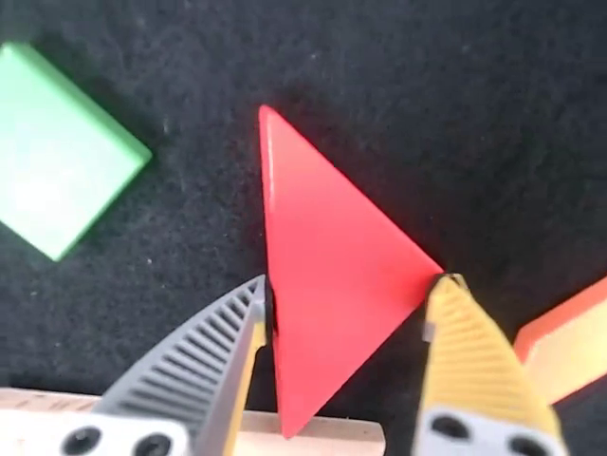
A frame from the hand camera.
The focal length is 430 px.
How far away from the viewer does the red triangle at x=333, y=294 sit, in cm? 11.1 cm
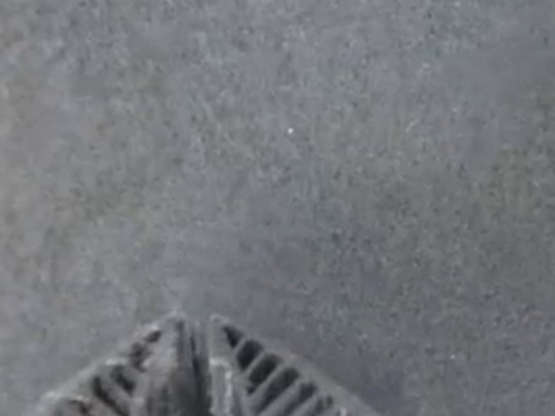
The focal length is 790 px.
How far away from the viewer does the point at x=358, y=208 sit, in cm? 14.4 cm
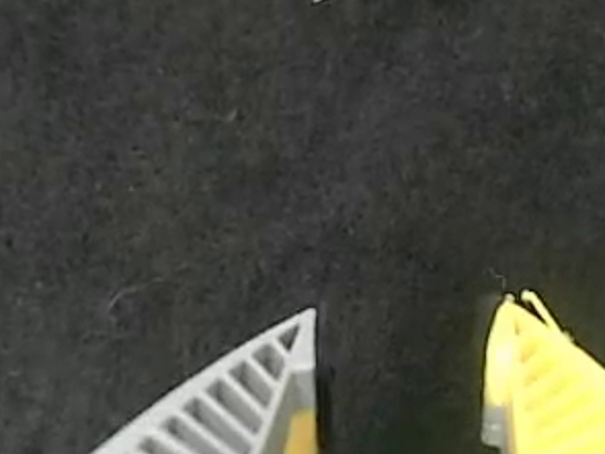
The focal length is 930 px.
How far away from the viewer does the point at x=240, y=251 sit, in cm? 15.3 cm
